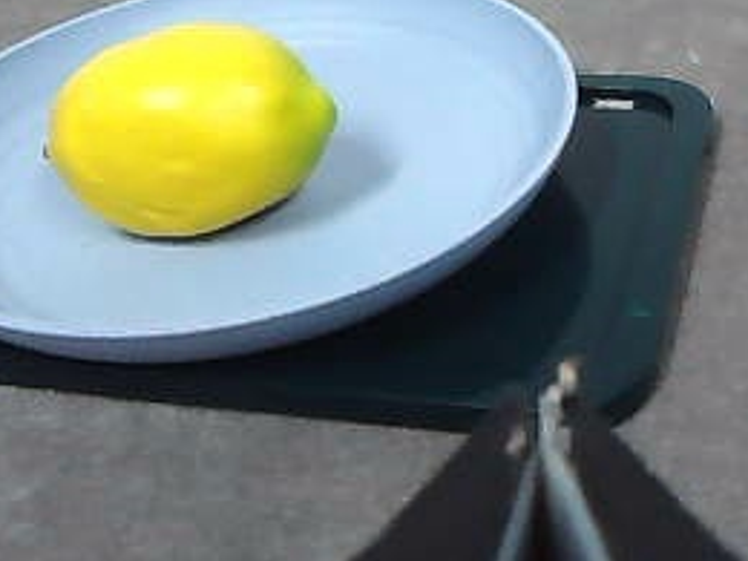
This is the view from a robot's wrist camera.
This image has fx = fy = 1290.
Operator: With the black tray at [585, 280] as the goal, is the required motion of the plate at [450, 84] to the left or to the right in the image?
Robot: right
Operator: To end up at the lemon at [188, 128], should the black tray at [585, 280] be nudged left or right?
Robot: left
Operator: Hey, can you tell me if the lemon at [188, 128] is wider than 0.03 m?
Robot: yes
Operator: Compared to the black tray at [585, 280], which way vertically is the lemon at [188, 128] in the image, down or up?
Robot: up
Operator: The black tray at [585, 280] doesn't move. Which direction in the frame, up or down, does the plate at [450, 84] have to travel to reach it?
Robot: down
